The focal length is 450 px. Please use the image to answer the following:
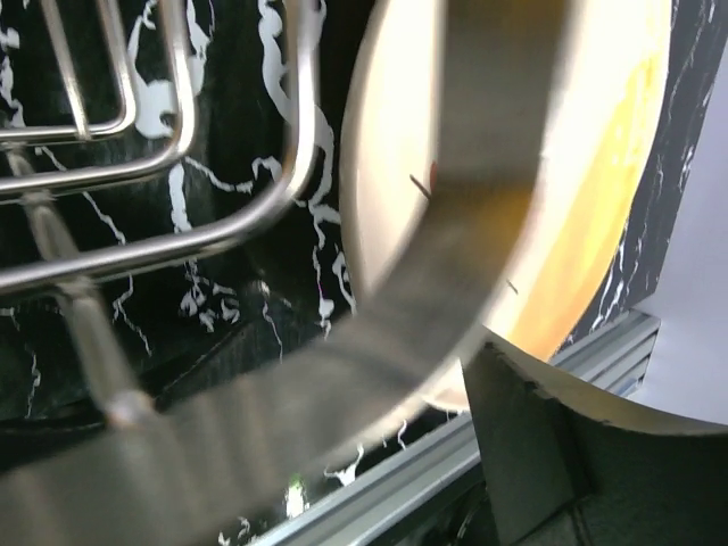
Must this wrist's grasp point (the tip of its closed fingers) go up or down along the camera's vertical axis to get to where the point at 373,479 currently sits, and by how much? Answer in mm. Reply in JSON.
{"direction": "down", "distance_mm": 88}

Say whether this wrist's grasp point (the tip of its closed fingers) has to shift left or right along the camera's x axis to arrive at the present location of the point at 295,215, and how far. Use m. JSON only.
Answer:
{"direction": "left", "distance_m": 0.023}

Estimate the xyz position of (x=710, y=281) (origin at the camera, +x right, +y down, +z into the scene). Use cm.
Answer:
(33.4, 0.4, 42.4)

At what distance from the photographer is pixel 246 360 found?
13.0 centimetres

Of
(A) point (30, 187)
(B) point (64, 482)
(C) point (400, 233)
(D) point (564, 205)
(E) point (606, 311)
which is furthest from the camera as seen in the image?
(E) point (606, 311)

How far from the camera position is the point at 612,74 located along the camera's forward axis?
0.694ft

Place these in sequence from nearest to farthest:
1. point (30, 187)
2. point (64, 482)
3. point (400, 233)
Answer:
point (64, 482) → point (30, 187) → point (400, 233)

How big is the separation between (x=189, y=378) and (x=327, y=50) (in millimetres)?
110

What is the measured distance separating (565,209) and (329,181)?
0.12 m

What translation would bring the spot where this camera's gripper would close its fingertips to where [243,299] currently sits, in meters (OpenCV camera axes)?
(-0.040, -0.012, 0.004)

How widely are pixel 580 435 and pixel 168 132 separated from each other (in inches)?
4.79

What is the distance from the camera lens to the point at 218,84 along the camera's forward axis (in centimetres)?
12.7

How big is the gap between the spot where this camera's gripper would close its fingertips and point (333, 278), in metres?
0.03

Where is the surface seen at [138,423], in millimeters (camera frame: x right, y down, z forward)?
(-35, 23, 68)

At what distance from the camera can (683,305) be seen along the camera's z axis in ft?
1.47

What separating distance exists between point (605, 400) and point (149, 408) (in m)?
0.08

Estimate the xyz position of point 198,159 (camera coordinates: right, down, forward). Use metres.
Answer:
(-0.049, -0.034, 0.129)

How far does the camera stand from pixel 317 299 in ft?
0.57

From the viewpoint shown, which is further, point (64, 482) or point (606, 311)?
point (606, 311)

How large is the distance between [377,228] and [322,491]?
0.15 meters

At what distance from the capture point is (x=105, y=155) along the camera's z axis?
0.11m

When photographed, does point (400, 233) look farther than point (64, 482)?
Yes

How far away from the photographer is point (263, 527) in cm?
19.4

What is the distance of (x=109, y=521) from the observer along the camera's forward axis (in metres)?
0.06

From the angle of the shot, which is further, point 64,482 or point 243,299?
point 243,299

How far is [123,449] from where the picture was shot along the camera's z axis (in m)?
0.06
